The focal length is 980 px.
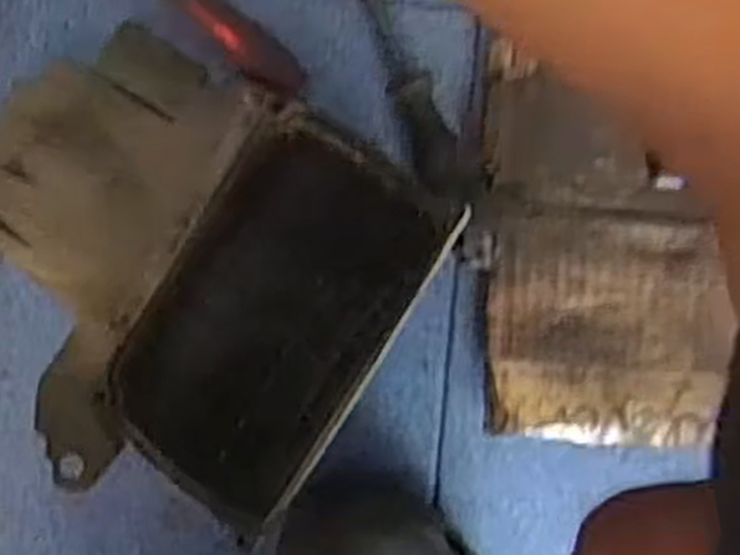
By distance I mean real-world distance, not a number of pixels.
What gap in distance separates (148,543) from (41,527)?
59 mm

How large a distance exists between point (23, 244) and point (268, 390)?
153 mm

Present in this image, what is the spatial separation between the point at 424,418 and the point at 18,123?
0.272m

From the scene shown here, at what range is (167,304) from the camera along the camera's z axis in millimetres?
508

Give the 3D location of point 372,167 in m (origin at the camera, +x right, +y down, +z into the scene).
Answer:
(0.000, -0.056, 0.495)

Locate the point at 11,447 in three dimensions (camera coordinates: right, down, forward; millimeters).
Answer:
(-196, 93, 515)

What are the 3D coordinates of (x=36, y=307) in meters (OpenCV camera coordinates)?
(-0.183, 0.017, 0.515)

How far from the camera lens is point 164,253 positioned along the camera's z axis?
19.77 inches

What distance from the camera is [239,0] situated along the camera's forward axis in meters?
0.528

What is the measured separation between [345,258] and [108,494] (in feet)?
0.603

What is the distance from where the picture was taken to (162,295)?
0.504m

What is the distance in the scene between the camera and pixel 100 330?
1.648ft

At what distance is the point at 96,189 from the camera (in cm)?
50.4

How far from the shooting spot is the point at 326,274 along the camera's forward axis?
50.7 cm

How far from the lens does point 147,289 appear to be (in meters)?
0.502

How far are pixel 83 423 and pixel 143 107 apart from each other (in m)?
0.170

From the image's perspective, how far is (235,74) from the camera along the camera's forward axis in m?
0.516

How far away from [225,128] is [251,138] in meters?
0.015
